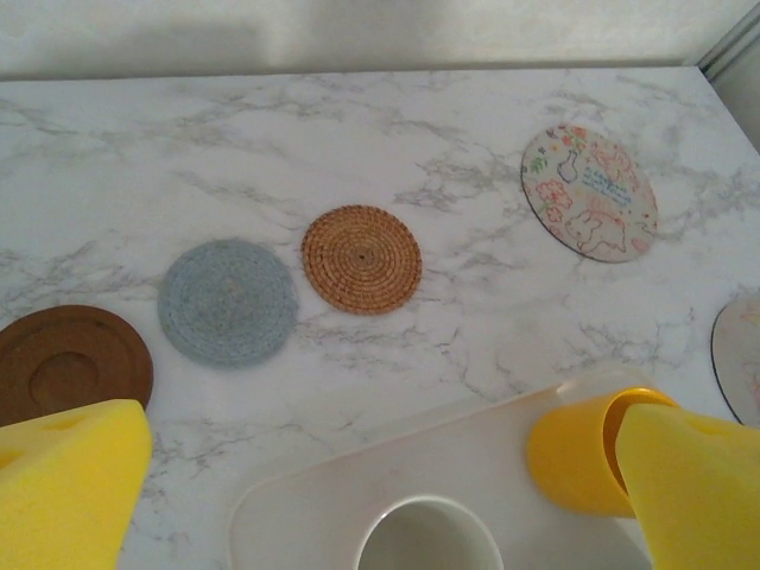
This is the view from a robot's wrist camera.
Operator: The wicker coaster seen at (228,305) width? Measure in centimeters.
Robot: Probably around 10.3 cm.
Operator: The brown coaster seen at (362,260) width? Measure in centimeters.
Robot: Probably around 10.6 cm.
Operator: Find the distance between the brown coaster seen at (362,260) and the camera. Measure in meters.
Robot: Maybe 0.409 m.
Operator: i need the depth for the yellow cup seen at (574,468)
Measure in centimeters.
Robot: The depth is 31.1 cm.
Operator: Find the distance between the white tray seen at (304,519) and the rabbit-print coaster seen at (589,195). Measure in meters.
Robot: It comes to 0.437 m.
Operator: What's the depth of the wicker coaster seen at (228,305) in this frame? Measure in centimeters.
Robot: 36.2 cm or so.
